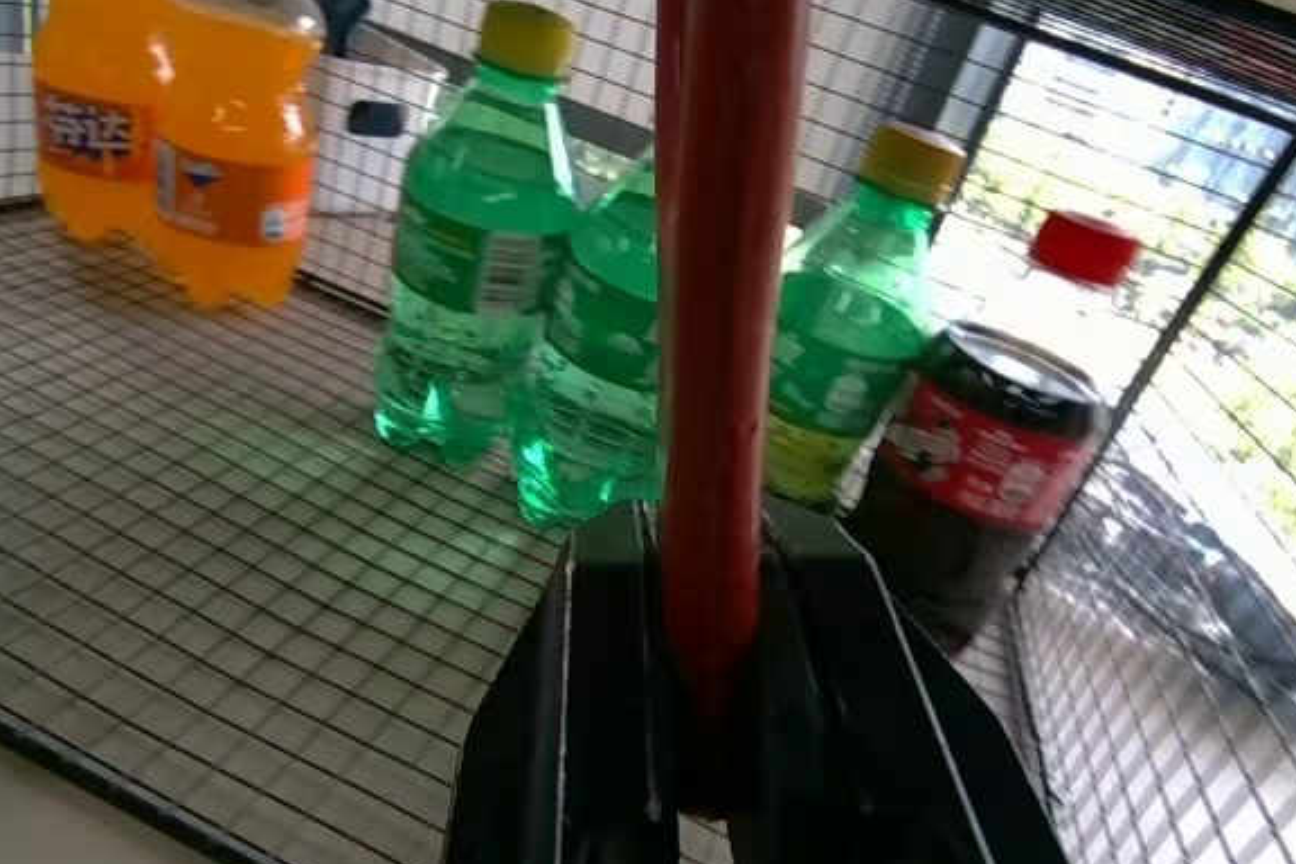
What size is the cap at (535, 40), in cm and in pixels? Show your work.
Physical size ≈ 3.0 cm
Edge pixels: (483, 28), (572, 50)
Size in the image = √((572 - 483)² + (50 - 28)²) = 92 px
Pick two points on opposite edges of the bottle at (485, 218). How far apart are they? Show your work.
Physical size ≈ 16.1 cm
Edge pixels: (451, 461), (517, 2)
Size in the image = √((517 - 451)² + (461 - 2)²) = 464 px
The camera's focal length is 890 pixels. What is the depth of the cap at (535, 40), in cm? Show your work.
Distance from the camera = focal length · physical size / size in the image = 890 · 3.0 / 92 = 29.0 cm
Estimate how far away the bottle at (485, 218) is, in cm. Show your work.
Distance from the camera = focal length · physical size / size in the image = 890 · 16.1 / 464 = 30.9 cm
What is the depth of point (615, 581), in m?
0.071
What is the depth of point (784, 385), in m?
0.299
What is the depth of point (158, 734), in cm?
20.8
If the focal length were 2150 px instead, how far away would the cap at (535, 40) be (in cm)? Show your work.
Distance from the camera = focal length · physical size / size in the image = 2150 · 3.0 / 92 = 70.1 cm
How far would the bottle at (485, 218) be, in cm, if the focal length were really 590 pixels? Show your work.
Distance from the camera = focal length · physical size / size in the image = 590 · 16.1 / 464 = 20.5 cm
